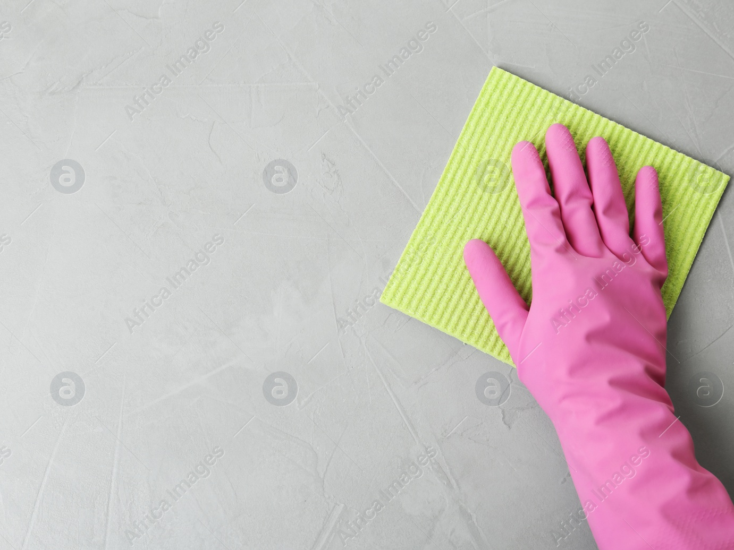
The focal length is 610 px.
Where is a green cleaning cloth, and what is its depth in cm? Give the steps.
Position in the image: (501, 212)
Opposite edges: (381, 297), (687, 156)
Apparent size = √((687 − 381)² + (297 − 156)²) = 337 px
True size ≈ 22.5 cm
Depth = focal length × true size ÷ apparent size = 610 × 22.5 ÷ 337 = 40.7 cm
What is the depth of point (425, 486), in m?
0.407
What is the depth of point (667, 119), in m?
0.415
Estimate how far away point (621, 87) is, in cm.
41.6
